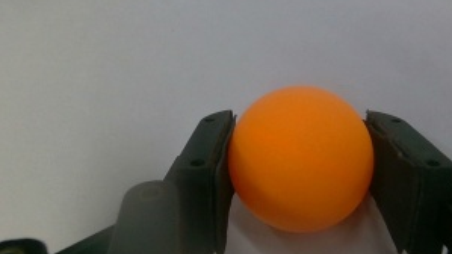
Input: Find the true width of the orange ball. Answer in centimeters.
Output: Looks like 3.4 cm.
